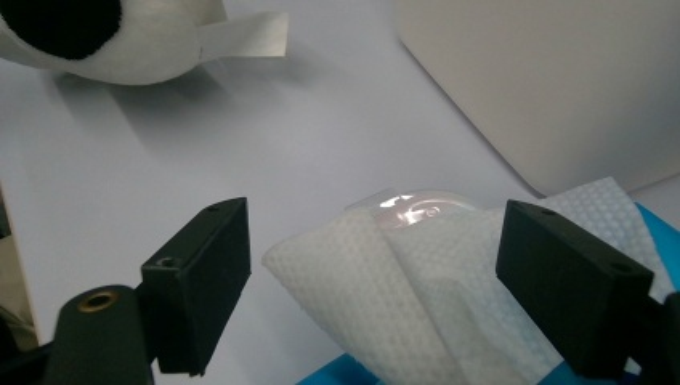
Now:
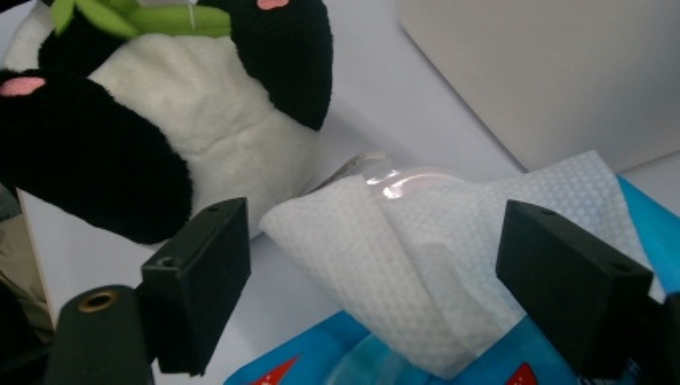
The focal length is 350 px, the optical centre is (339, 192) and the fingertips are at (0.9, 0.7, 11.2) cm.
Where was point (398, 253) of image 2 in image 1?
[408, 296]
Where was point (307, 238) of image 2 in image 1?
[311, 278]
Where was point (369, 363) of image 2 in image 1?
out of view
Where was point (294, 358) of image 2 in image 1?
out of view
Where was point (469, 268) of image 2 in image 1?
[484, 305]
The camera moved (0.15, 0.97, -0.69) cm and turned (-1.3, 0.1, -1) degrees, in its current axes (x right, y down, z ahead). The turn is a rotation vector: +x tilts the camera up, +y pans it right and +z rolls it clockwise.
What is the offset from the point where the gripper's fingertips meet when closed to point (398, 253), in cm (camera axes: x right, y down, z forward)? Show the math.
Same point in image 1: (408, 296)
Lens distortion: small
With the camera's turn undone = (408, 296) rotated by (1.3, -0.1, 1) degrees = (405, 289)
Parallax in y = 289 - 253 = 36 px
Pixels from centre = 289 - 192 = 97 px
Depth = (focal length · move down - pixels from centre · move ahead) / parallax = (350 · 0.97 - 97 · (-0.69)) / 36 = (339.5 - (-66.93)) / 36 = 406.43 / 36 = 11.3 cm
Right of the camera = (x - centre x) · depth / focal length = (398 - 339) · 11.3 / 350 = 1.9 cm
Down from the camera = (y - centre y) · depth / focal length = (253 - 192) · 11.3 / 350 = 2.0 cm
From the fingertips = (right, down, depth) - fingertips = (1.9, 2.0, 11.3) - (0.9, 0.7, 11.2) = (1.0, 1.3, 0.1) cm
Between the fingers? maybe
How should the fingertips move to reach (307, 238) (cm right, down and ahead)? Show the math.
Same point in image 1: (311, 278)
Lens distortion: small
With the camera's turn undone = (311, 278) rotated by (1.3, -0.1, 1) degrees = (309, 269)
Parallax in y = 269 - 238 = 31 px
Pixels from centre = 269 - 192 = 77 px
Depth = (focal length · move down - pixels from centre · move ahead) / parallax = (350 · 0.97 - 77 · (-0.69)) / 31 = (339.5 - (-53.13)) / 31 = 392.63 / 31 = 12.7 cm
Right of the camera = (x - centre x) · depth / focal length = (307 - 339) · 12.7 / 350 = -1.2 cm
Down from the camera = (y - centre y) · depth / focal length = (238 - 192) · 12.7 / 350 = 1.7 cm
From the fingertips = (right, down, depth) - fingertips = (-1.2, 1.7, 12.7) - (0.9, 0.7, 11.2) = (-2.1, 1.0, 1.5) cm
Between the fingers? maybe
